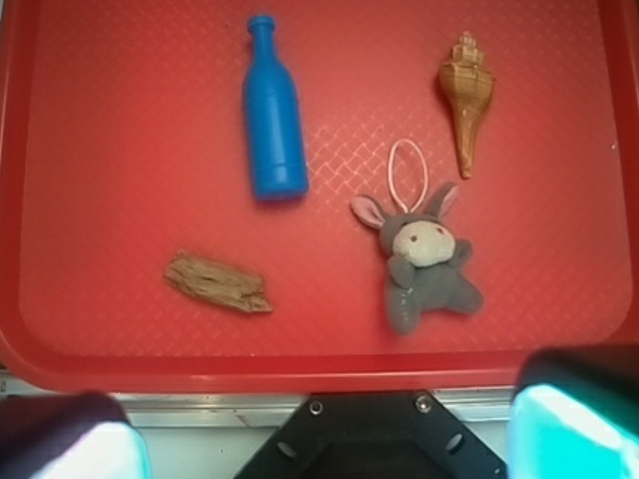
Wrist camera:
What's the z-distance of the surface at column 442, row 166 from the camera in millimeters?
298 mm
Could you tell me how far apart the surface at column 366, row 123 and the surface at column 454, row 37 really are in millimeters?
82 mm
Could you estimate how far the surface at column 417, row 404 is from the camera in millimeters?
269 mm
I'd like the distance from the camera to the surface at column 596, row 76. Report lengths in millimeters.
304 mm
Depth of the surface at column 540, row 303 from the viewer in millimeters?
291 mm
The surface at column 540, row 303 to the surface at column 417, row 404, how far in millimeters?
98 mm
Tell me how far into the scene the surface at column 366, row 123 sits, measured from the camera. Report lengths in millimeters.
300 mm
